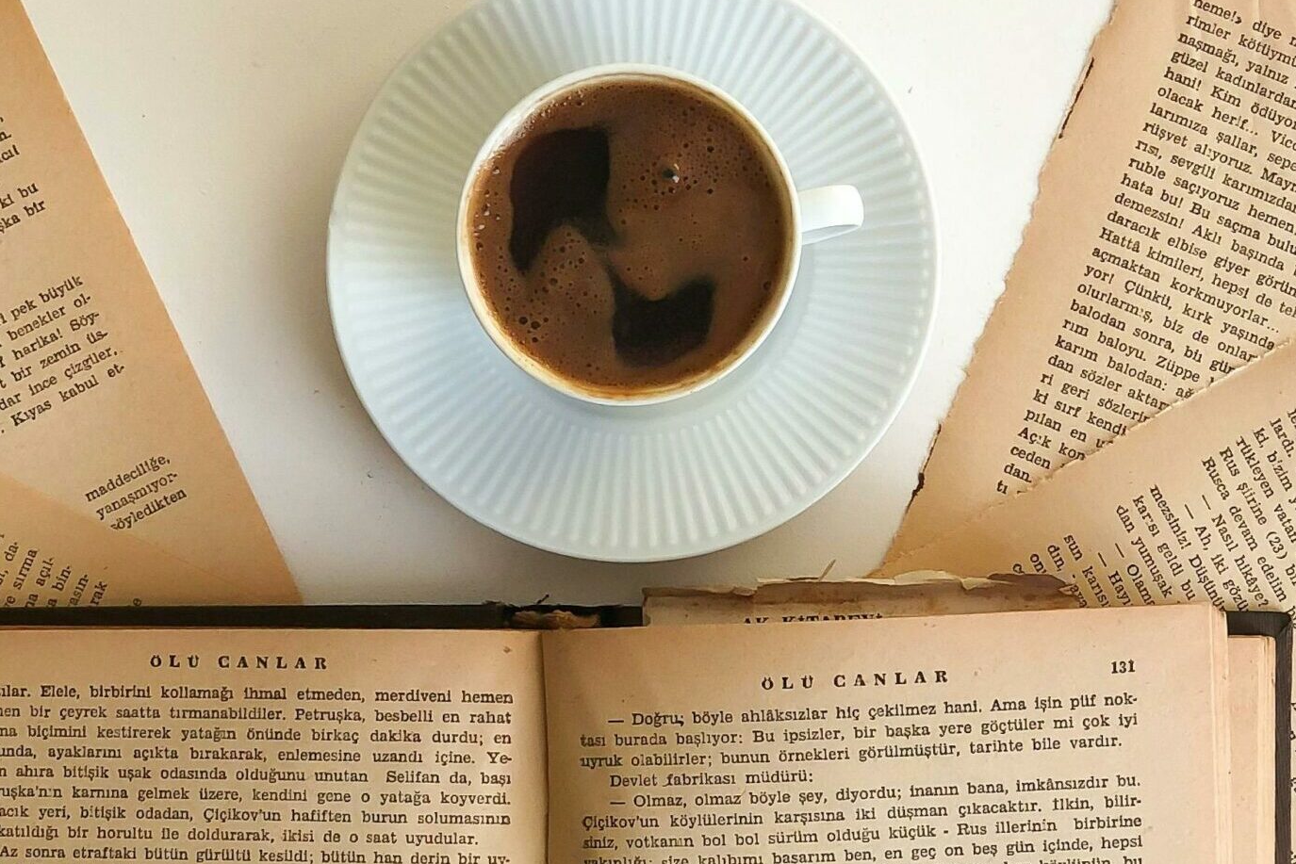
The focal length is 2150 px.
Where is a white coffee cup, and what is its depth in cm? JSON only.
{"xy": [796, 209], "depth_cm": 41.2}
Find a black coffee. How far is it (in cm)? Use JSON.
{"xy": [629, 234], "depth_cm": 42.1}
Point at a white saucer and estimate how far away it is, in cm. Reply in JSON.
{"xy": [668, 441], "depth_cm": 43.3}
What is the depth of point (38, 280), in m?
0.447
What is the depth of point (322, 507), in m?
0.448
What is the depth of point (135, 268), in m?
0.449
